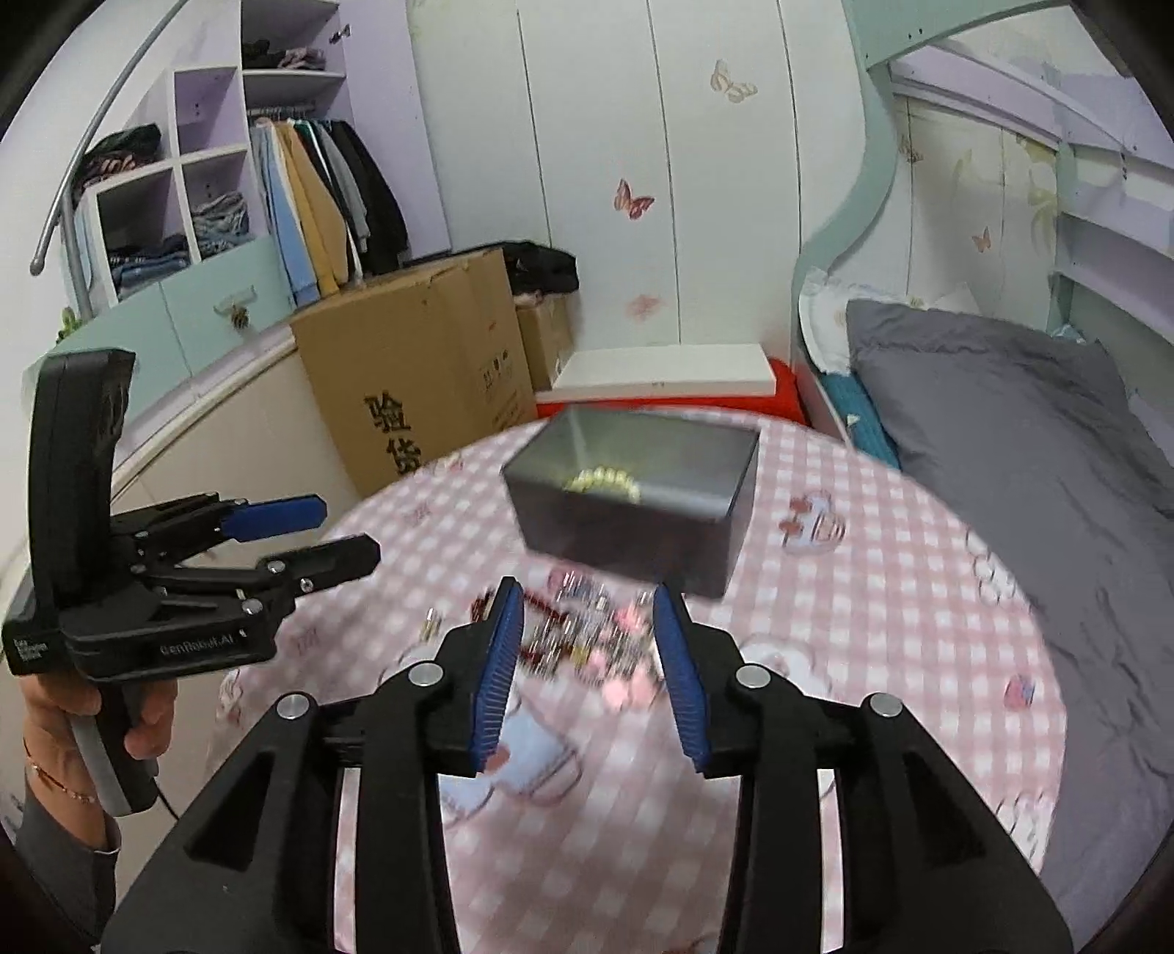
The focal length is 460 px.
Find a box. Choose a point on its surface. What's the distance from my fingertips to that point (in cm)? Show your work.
Where the fingertips would meet: pixel (588, 604), depth ≈ 12.9 cm
Box: pixel (695, 472), depth ≈ 24.7 cm
Forward = object depth - fingertip depth = 24.7 - 12.9 = 11.8 cm
Right of the fingertips ≈ 6.0 cm
Down from the fingertips ≈ -4.0 cm
Distance = √(forward² + right² + down²) = √(11.8² + 6.0² + (-4.0)²) = 13.8 cm
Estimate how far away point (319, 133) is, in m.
0.85
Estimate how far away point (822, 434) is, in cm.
104.4
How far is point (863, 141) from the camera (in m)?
0.87
